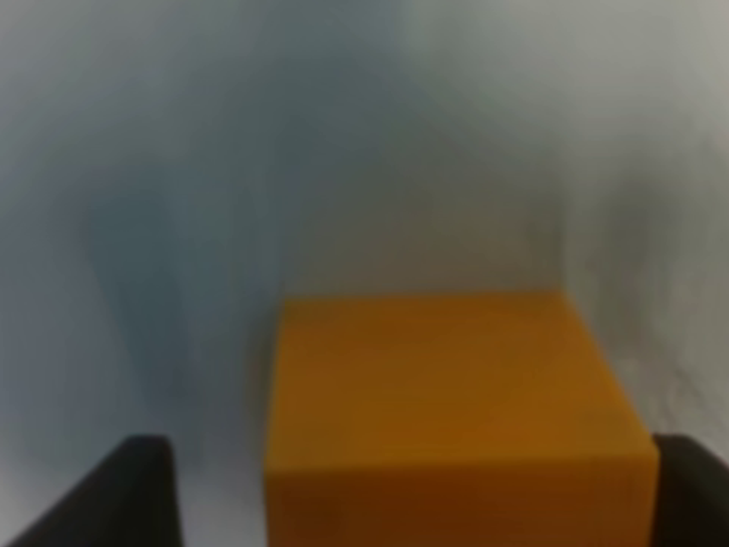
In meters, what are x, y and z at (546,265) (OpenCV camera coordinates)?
(0.029, -0.001, 0.145)

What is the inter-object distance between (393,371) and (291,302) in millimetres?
29

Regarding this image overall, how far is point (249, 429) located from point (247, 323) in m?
0.020

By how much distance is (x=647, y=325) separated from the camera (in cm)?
15.0

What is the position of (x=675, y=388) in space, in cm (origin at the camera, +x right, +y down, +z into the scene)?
(5.2, 1.9, 15.5)

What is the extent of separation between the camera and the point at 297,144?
136mm

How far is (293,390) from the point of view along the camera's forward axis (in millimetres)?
119

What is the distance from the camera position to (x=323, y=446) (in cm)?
10.7

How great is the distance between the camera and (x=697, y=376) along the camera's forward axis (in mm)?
154

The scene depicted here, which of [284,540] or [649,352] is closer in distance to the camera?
[284,540]

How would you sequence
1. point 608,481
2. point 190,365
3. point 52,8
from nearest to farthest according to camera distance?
point 608,481 → point 52,8 → point 190,365

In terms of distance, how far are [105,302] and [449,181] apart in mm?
57

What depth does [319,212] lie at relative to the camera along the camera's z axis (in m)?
0.140

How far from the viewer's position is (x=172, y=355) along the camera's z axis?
15.0 cm

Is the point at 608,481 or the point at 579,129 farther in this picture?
the point at 579,129

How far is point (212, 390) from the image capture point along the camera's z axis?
15.3 cm

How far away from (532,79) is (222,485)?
0.085 metres

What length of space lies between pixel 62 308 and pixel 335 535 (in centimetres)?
6.4

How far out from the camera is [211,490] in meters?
0.161

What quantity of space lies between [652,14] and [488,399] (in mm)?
60

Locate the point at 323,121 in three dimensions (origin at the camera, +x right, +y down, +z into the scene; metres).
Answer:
(-0.006, -0.022, 0.134)

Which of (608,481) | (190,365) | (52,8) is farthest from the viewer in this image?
(190,365)

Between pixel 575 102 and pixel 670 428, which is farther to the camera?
pixel 670 428
